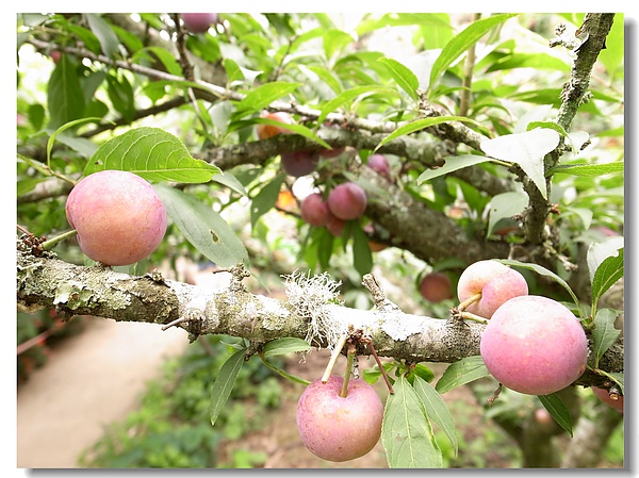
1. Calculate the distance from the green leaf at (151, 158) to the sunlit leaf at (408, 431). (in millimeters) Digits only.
174
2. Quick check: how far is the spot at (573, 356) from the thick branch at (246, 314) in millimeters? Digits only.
141
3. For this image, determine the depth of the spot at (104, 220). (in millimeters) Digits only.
308
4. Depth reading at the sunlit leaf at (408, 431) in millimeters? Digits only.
295
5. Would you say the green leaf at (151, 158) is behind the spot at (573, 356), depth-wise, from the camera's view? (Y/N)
Y
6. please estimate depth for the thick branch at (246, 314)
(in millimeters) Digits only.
320
